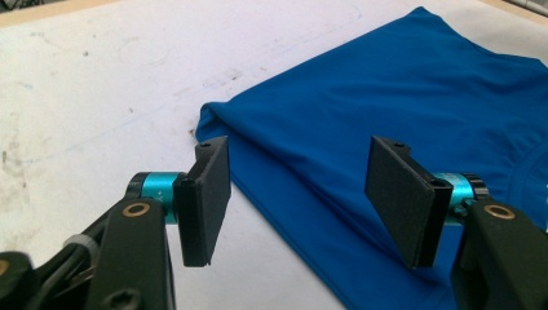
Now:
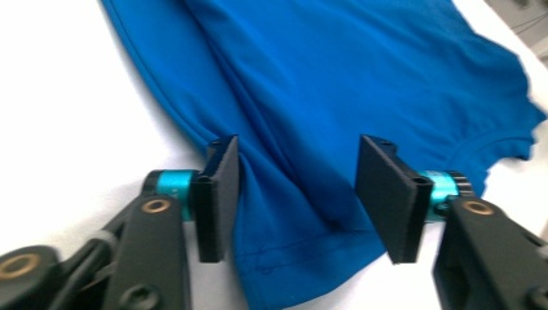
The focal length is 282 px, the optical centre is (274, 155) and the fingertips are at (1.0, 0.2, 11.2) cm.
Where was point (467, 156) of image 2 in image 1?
[522, 180]
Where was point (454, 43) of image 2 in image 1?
[474, 75]
